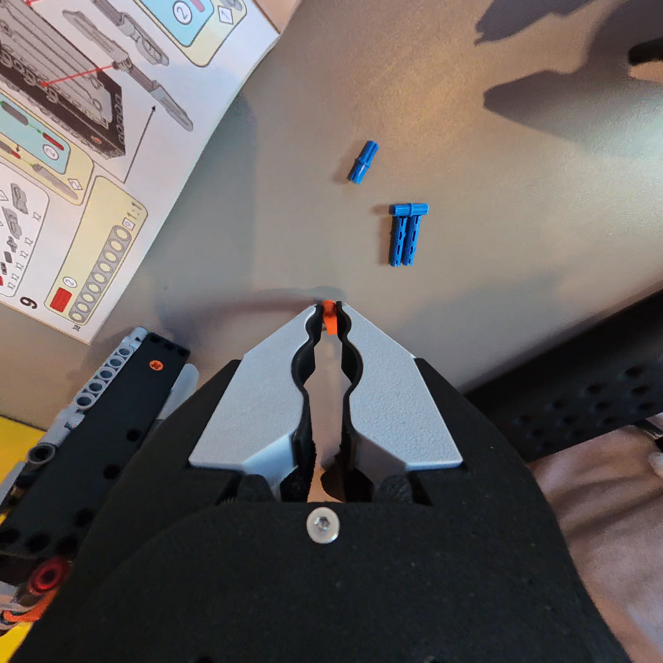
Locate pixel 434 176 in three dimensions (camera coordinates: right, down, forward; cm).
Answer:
(4.5, -6.8, 12.1)

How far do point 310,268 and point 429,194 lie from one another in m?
0.065

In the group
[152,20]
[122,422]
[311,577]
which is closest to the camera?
[311,577]

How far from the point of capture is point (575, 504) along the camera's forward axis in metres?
0.234

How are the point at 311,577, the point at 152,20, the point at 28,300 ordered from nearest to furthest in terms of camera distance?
the point at 311,577
the point at 152,20
the point at 28,300

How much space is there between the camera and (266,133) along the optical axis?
0.110 metres

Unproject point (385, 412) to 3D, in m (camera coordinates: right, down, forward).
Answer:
(0.015, 0.022, 0.076)

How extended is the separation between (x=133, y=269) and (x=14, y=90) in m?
0.067

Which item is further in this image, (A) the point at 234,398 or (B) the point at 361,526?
(A) the point at 234,398

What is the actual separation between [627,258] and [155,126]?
0.225 metres

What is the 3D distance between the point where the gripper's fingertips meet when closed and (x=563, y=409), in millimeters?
174

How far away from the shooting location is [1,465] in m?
0.184

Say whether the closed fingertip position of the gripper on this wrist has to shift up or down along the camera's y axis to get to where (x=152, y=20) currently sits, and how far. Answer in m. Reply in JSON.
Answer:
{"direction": "up", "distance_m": 0.075}

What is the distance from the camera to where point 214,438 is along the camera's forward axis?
0.229 feet

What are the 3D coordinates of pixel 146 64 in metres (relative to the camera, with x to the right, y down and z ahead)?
(-0.057, -0.082, 0.085)

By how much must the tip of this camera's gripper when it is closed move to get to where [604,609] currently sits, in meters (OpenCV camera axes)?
(0.197, 0.214, 0.047)

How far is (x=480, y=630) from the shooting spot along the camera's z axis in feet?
0.128

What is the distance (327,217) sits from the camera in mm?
130

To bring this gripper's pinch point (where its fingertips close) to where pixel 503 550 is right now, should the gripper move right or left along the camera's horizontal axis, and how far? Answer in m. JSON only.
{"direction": "right", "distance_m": 0.030}

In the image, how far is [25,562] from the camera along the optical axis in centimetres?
8.5

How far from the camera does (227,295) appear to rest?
0.151 m

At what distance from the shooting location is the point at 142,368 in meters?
0.147

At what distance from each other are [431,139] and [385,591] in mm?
141

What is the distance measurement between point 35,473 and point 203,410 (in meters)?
0.078

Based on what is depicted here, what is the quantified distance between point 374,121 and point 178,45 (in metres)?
0.068

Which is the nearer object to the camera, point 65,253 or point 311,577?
point 311,577

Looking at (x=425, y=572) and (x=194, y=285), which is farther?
(x=194, y=285)
